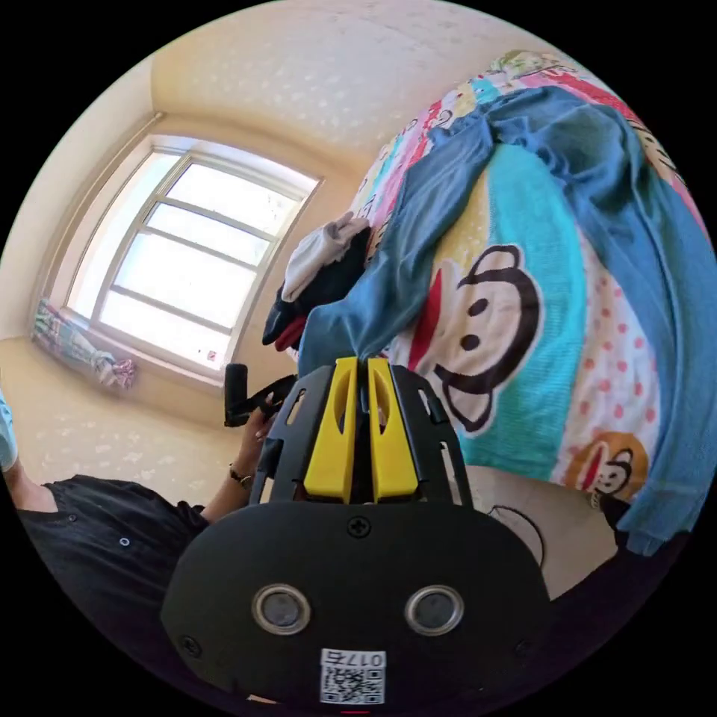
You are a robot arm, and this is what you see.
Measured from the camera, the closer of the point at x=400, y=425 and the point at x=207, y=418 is the point at x=400, y=425.
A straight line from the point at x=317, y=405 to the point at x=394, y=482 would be 4 centimetres long.
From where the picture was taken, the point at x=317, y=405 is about 9 centimetres away.
